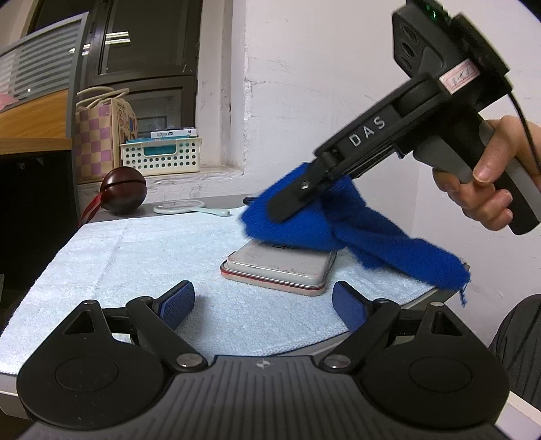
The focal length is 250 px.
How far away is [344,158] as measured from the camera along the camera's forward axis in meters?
0.119

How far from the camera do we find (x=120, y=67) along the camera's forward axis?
1081mm

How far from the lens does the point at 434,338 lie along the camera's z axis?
0.060 meters

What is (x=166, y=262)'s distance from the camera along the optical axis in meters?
0.210

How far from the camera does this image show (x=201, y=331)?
0.129 meters

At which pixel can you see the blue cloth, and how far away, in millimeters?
[304, 220], 165 millimeters

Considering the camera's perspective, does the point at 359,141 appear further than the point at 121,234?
No

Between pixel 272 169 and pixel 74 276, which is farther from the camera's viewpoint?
pixel 272 169

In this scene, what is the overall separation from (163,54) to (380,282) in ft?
5.183

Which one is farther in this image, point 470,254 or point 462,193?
point 470,254

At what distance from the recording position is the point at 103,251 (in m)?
0.227

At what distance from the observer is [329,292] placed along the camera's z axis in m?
0.169

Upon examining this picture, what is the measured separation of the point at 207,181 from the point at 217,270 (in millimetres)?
410

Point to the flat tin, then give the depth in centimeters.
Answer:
(281, 267), 17.3 centimeters

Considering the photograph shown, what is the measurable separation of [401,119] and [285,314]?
0.126m

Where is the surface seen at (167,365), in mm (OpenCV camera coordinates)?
(-28, 39, 59)

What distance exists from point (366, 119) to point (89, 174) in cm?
62.9

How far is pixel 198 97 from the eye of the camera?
122.8 centimetres

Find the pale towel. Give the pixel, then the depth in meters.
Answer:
(135, 257), 0.217 meters

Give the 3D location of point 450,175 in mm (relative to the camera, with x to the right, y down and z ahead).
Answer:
(123, -34, 135)
